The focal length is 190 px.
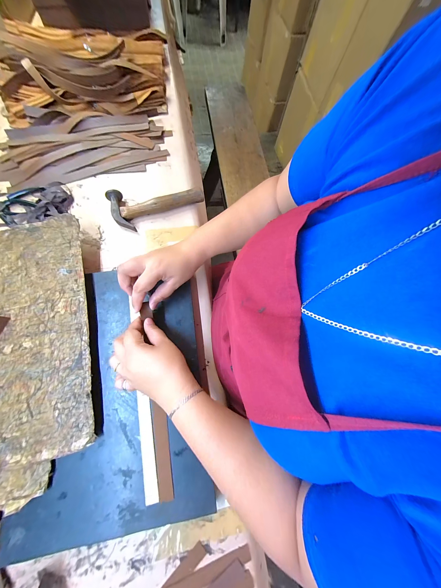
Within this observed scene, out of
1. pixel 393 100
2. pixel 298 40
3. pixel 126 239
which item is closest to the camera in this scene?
pixel 393 100

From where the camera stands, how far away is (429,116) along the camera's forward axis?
127mm

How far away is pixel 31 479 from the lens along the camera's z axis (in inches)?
10.68

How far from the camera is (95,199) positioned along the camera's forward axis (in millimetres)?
428

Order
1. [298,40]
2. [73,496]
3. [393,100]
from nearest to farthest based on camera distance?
[393,100] → [73,496] → [298,40]

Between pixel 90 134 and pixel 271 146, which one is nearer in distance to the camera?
pixel 90 134

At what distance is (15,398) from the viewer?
0.29 m

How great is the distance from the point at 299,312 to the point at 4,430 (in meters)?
0.45

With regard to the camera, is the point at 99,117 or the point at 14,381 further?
the point at 99,117

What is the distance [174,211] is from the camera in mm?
434

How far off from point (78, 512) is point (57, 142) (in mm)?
711

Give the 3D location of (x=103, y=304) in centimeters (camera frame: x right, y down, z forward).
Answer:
(-21.6, 1.9, 35.3)

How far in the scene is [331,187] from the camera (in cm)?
18.6

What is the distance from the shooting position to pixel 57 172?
0.43m

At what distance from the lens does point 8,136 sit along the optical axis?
44.6 centimetres

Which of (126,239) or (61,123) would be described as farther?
(61,123)

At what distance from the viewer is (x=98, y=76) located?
1.519 ft

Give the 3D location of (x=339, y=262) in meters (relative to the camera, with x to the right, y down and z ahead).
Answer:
(0.104, -0.028, 0.168)

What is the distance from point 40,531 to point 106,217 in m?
0.52

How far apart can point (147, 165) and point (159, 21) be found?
1.987ft

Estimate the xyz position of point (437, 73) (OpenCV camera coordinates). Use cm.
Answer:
(14.1, -14.4, 12.5)

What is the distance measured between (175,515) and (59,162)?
70.3 cm

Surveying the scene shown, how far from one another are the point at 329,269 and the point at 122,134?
580mm
